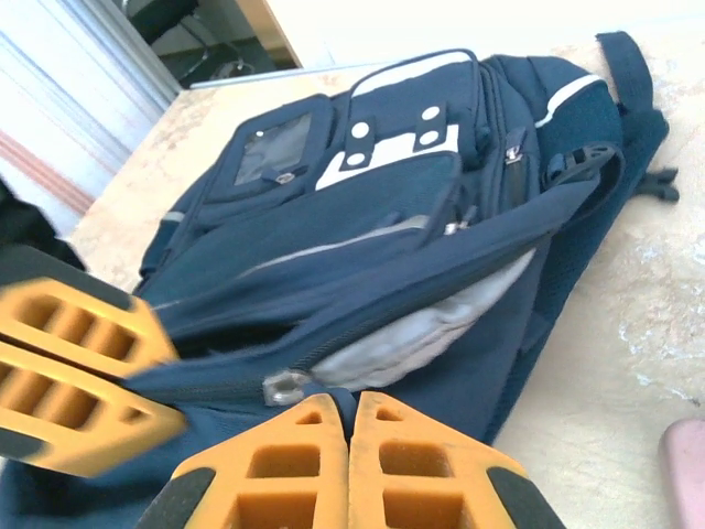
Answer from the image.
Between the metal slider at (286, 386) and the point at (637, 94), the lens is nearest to the metal slider at (286, 386).
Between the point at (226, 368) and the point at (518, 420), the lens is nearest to the point at (226, 368).
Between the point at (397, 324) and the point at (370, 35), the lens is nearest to the point at (397, 324).
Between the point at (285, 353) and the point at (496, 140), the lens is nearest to the point at (285, 353).
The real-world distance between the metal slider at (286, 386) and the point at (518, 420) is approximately 19.6 cm.
